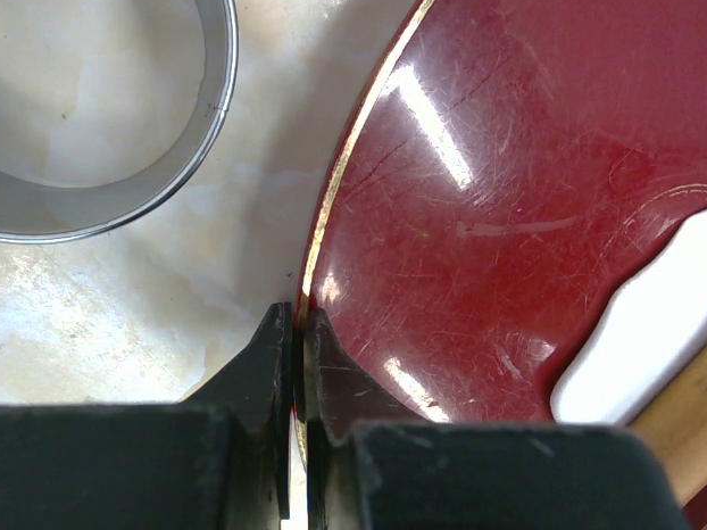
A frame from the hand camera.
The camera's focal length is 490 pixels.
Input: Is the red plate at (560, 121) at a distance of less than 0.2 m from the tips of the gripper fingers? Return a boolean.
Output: True
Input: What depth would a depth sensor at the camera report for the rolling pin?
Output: Around 0.185 m.
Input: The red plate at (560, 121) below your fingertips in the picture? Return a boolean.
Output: False.
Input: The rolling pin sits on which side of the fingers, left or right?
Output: Right.
